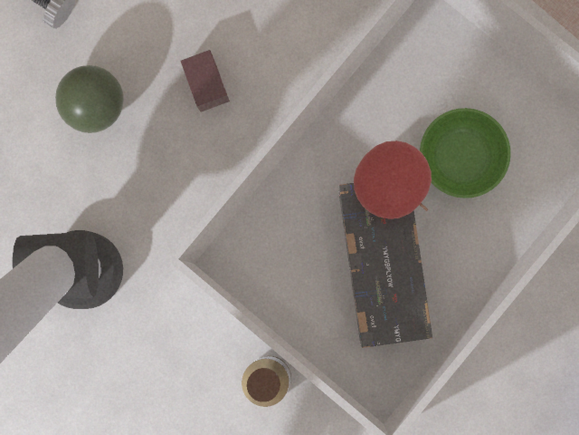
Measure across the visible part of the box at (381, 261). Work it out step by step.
True size ≈ 6.7 cm
Endpoints: (349, 266), (420, 256)
Size in pixels = √((420 - 349)² + (266 - 256)²) = 72 px
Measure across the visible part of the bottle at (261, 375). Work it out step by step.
True size ≈ 4.3 cm
Endpoints: (250, 364), (282, 397)
Size in pixels = √((282 - 250)² + (397 - 364)²) = 46 px
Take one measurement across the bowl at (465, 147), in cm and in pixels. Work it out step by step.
True size ≈ 8.8 cm
Endpoints: (452, 109), (481, 194)
Size in pixels = √((481 - 452)² + (194 - 109)²) = 90 px
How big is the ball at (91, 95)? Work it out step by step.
True size ≈ 6.5 cm
Endpoints: (65, 122), (112, 75)
Size in pixels = √((112 - 65)² + (122 - 75)²) = 66 px
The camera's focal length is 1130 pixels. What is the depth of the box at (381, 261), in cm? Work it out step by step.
Depth = focal length × true size / size in pixels = 1130 × 6.7 / 72 = 105.2 cm
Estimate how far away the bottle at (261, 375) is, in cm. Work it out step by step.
Depth = focal length × true size / size in pixels = 1130 × 4.3 / 46 = 105.6 cm
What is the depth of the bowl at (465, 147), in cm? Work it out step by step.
Depth = focal length × true size / size in pixels = 1130 × 8.8 / 90 = 110.5 cm
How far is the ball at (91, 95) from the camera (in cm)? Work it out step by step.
Depth = focal length × true size / size in pixels = 1130 × 6.5 / 66 = 111.3 cm
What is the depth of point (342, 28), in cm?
114.5
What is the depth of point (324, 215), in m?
1.128
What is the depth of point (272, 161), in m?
1.091
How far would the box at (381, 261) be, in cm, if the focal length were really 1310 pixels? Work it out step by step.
Depth = focal length × true size / size in pixels = 1310 × 6.7 / 72 = 121.9 cm
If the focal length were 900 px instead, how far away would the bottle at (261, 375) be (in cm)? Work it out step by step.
Depth = focal length × true size / size in pixels = 900 × 4.3 / 46 = 84.1 cm
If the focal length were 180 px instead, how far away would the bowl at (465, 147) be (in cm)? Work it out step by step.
Depth = focal length × true size / size in pixels = 180 × 8.8 / 90 = 17.6 cm
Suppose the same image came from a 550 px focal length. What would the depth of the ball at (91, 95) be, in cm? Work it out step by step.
Depth = focal length × true size / size in pixels = 550 × 6.5 / 66 = 54.2 cm
